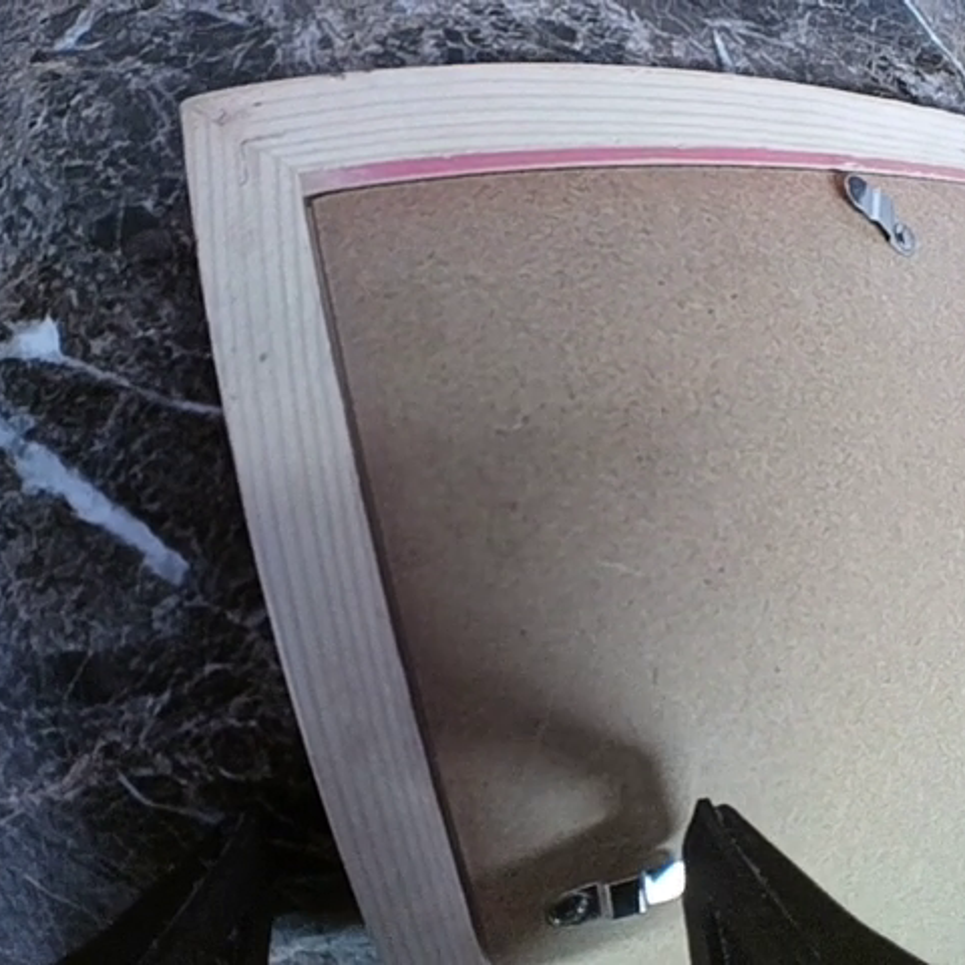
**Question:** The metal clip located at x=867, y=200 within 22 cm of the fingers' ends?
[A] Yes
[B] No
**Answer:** [A]

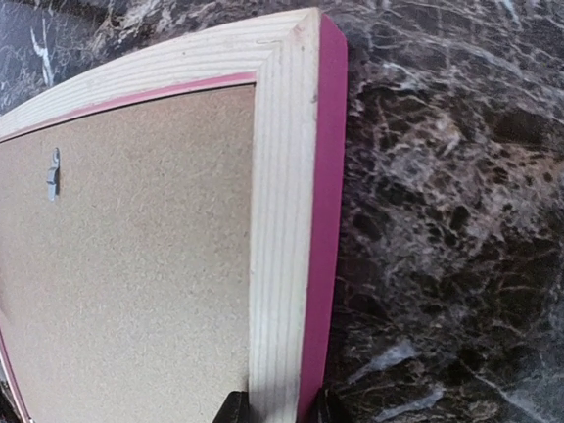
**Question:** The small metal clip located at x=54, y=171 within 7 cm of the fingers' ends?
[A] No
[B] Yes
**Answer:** [A]

